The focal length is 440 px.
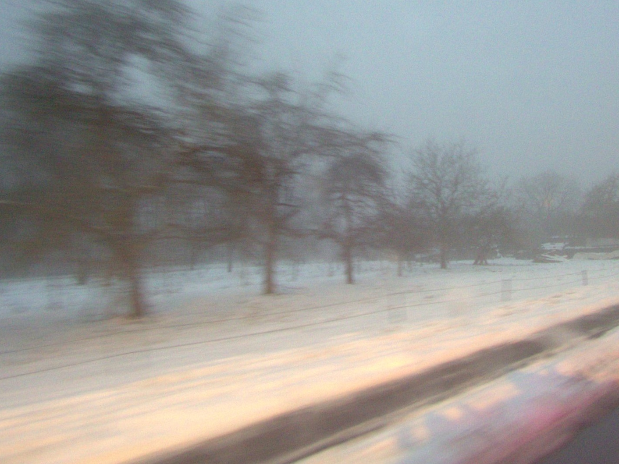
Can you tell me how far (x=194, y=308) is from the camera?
472 inches

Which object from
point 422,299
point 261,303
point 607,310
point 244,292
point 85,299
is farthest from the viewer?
point 85,299

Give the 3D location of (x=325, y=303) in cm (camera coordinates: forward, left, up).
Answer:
(1141, -46, -180)

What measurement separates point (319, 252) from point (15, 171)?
7.21 meters

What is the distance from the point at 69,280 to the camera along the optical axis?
287 inches

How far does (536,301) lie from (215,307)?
795 cm

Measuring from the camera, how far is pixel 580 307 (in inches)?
286

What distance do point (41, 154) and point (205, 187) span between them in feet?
12.0

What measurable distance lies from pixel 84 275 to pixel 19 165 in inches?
178

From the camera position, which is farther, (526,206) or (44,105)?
(526,206)

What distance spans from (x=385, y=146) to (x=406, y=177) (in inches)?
539

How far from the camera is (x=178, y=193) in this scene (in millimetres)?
9105

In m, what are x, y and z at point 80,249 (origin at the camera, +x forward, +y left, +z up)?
(7.75, 3.92, -0.29)

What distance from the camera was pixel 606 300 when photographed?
813 cm

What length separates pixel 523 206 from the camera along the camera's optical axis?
94.1 feet

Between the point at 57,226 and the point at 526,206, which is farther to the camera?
the point at 526,206

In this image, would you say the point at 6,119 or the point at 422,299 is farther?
the point at 422,299

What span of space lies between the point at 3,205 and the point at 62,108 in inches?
107

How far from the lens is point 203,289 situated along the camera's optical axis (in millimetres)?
18711

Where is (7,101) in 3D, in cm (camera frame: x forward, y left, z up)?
(845, 558, 234)

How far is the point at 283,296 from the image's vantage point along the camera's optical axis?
44.6 ft

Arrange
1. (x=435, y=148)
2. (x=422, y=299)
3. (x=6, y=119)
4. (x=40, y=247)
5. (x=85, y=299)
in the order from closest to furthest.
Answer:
(x=40, y=247), (x=6, y=119), (x=422, y=299), (x=85, y=299), (x=435, y=148)

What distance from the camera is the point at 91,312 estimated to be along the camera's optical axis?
12.4 metres
